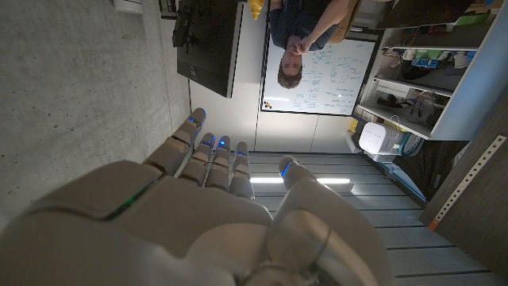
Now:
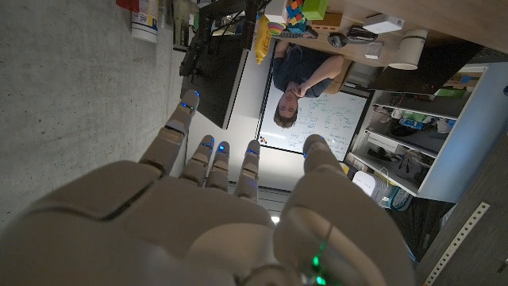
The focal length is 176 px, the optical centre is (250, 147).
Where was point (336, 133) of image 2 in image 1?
[342, 86]
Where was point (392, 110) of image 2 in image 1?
[403, 50]
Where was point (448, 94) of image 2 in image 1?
[468, 21]
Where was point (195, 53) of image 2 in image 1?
[186, 18]
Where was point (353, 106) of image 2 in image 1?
[360, 54]
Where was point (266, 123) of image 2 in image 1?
[268, 87]
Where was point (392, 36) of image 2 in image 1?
out of view
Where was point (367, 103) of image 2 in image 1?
[376, 48]
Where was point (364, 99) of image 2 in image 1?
[372, 44]
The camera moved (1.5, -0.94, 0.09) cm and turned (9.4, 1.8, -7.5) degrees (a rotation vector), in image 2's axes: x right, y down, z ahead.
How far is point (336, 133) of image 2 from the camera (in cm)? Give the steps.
Same point in image 1: (342, 86)
Lens distortion: small
Without the rotation = (342, 86) rotated by (-9.4, -1.8, 7.5) degrees = (337, 129)
Parallax in y = 129 - 133 = -4 px, too small to triangulate
Depth ≈ 214.5 cm
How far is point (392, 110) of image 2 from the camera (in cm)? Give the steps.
Same point in image 1: (403, 50)
Lens distortion: small, but non-square pixels can throw off triangulation
Depth ≈ 200.6 cm
